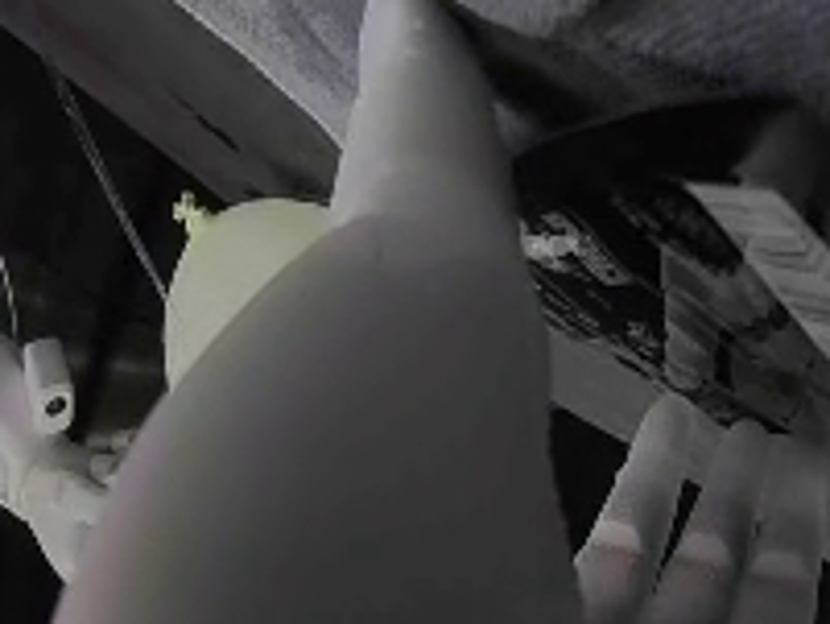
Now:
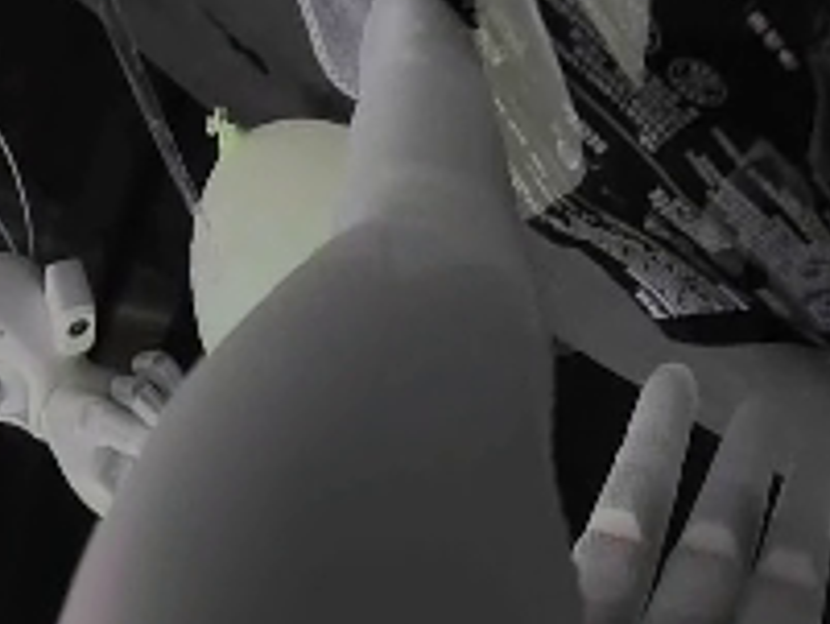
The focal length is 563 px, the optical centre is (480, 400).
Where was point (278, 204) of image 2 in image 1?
[246, 290]
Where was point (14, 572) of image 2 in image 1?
out of view
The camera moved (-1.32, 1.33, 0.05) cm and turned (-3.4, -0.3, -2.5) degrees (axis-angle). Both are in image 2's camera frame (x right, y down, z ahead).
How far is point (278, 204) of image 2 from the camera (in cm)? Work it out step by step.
In image 1: (246, 290)
Lens distortion: too large to triangulate
Depth by eye ≈ 26.2 cm
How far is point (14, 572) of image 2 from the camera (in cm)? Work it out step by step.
In image 1: out of view, so can't triangulate
Depth by eye ≈ 117.6 cm
